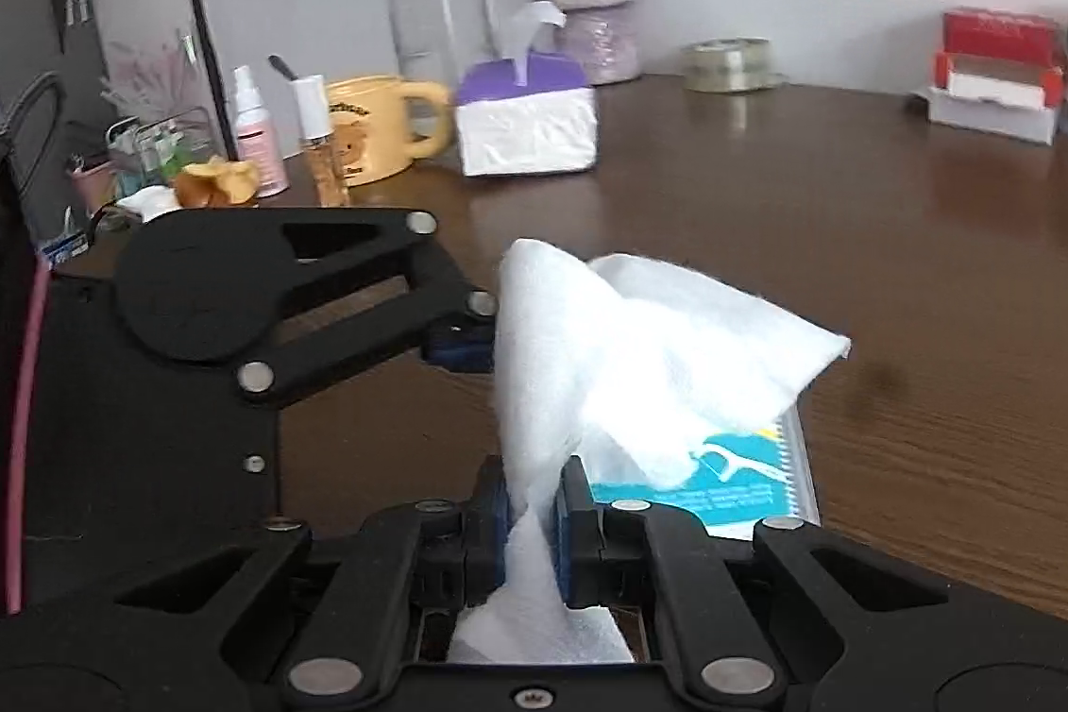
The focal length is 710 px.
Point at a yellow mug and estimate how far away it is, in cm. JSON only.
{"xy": [376, 129], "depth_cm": 55.4}
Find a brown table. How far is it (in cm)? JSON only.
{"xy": [1012, 342], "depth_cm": 25.4}
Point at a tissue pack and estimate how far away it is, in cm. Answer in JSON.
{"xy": [527, 119], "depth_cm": 48.9}
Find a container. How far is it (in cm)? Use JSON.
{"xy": [757, 484], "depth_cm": 16.9}
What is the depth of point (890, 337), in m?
0.273
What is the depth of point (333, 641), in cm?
6.0
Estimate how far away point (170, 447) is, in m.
0.127
